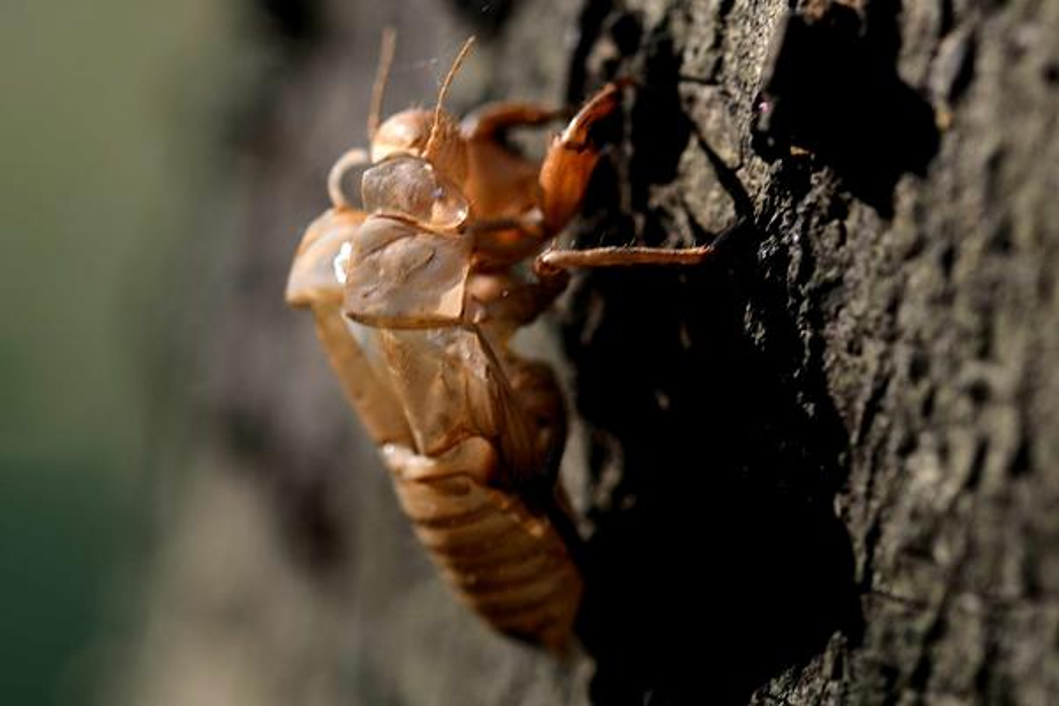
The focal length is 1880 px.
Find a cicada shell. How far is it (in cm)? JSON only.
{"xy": [452, 339], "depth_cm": 9.8}
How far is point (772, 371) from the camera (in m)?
0.086
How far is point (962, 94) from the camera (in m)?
0.074
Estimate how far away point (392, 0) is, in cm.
12.9
